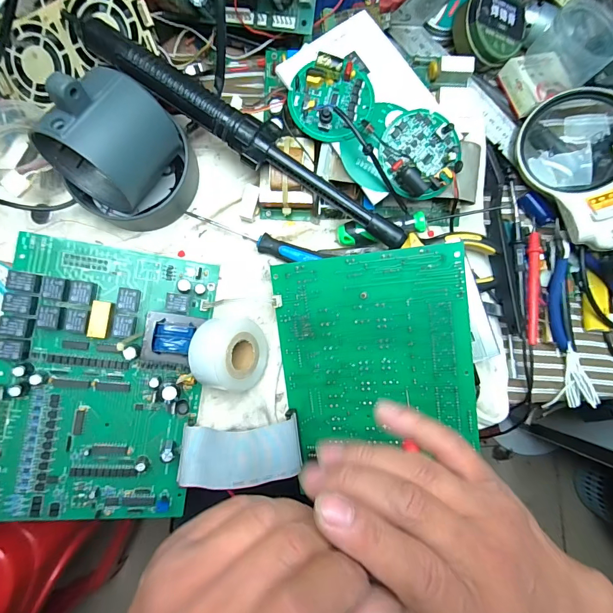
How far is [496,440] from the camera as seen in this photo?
101.9cm

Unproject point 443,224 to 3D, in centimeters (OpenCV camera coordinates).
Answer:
(13.2, -8.0, 35.6)

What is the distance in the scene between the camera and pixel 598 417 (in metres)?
0.67

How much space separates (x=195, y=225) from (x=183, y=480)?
0.23m

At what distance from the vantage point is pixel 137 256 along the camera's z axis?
12.77 inches

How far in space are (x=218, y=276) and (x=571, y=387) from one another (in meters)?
0.36

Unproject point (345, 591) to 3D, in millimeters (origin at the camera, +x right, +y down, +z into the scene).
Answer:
(14, 101, 130)

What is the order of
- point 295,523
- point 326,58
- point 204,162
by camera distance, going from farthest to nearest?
1. point 204,162
2. point 326,58
3. point 295,523

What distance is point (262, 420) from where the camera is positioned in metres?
0.34

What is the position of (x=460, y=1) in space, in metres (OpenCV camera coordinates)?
(0.150, -0.299, 0.360)

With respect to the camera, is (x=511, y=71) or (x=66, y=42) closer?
(x=66, y=42)

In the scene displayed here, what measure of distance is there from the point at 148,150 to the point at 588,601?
396 mm

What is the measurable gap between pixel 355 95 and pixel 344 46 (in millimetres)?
46

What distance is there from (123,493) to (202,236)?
23.6cm

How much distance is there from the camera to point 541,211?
361 mm

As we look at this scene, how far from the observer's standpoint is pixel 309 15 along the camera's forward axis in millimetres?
317

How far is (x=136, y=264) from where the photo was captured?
32.3 cm

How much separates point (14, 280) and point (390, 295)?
0.965 ft

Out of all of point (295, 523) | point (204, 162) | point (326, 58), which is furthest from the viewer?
point (204, 162)

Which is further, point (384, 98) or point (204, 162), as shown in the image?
point (204, 162)

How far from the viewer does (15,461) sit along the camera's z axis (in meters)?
0.29

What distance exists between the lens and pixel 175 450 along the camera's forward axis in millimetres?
326
